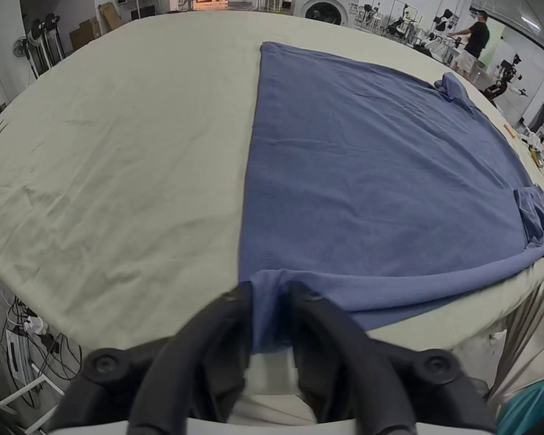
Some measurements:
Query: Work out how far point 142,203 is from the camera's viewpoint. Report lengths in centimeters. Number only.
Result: 14.5
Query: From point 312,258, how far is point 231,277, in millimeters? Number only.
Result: 60
